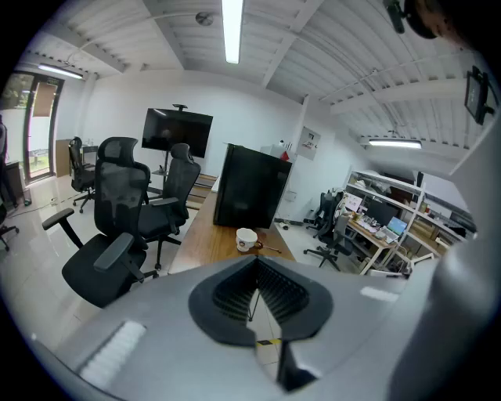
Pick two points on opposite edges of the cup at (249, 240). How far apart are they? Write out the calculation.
Real span ≈ 10.2 cm
Edge pixels: (236, 240), (257, 240)
Apparent span = 257 − 236 = 21 px
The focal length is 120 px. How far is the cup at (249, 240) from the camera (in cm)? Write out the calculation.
Distance = focal length × real span ÷ apparent span = 120 × 10.2 ÷ 21 = 58.3 cm
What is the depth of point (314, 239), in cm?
231.3
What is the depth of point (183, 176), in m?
1.088
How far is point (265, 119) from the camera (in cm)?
201.5
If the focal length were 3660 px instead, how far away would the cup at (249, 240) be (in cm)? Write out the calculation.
Distance = focal length × real span ÷ apparent span = 3660 × 10.2 ÷ 21 = 1777.7 cm
